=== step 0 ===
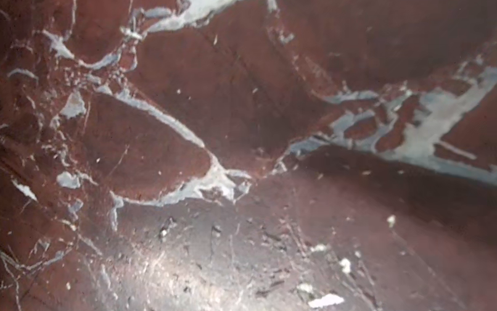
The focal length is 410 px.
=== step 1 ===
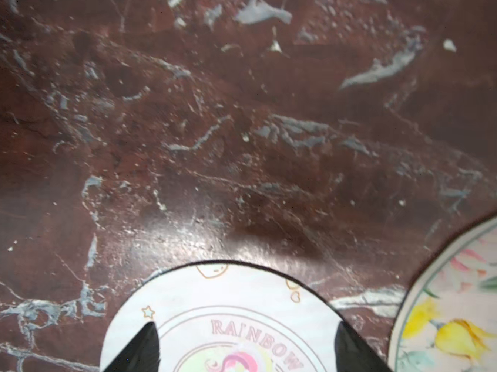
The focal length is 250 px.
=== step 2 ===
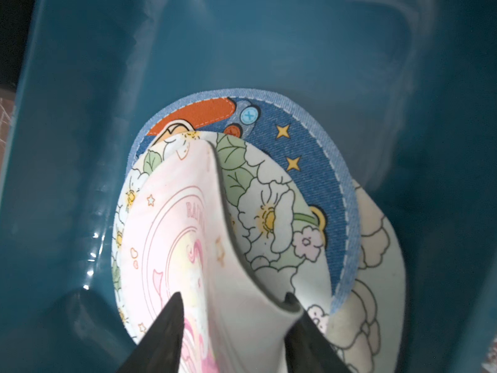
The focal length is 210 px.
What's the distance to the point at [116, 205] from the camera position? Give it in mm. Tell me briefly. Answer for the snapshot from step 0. I'd estimate 174 millimeters.
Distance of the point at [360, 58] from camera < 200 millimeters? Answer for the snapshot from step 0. Yes.
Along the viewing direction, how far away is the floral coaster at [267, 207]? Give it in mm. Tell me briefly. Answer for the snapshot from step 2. It's roughly 129 millimeters from the lens.
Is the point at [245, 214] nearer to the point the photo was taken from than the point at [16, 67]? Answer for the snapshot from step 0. Yes.
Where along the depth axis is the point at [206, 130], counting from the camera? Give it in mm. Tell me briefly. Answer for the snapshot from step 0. Depth: 157 millimeters.
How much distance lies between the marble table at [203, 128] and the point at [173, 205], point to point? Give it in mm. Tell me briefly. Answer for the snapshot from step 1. Best guess: 44 millimeters.
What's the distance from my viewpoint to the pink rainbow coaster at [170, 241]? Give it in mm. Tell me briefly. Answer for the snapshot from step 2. I'd say 145 millimeters.
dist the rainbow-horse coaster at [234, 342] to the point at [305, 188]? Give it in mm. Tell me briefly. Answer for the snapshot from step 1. Around 98 millimeters, point to point.
